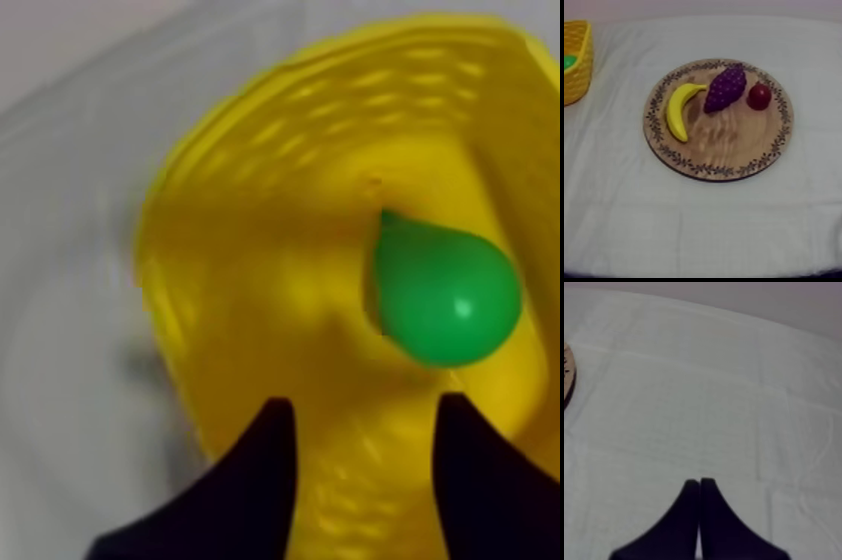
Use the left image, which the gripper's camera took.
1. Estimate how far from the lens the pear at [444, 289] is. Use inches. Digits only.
9.7
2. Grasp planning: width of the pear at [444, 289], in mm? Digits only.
72
